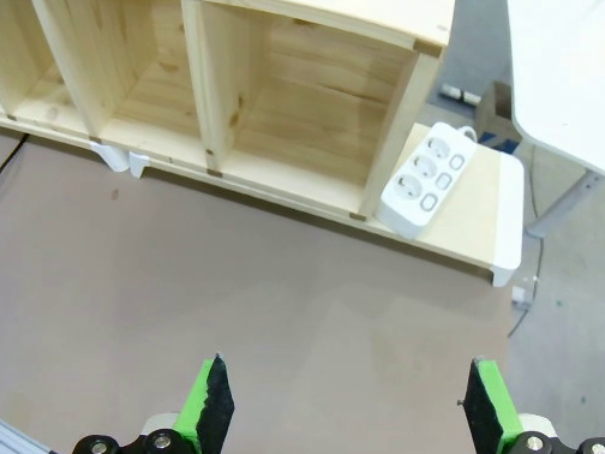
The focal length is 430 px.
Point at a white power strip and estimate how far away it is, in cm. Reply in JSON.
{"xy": [417, 191], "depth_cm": 54.3}
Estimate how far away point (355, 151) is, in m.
0.572
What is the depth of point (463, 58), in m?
2.288
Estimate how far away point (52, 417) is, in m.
0.437
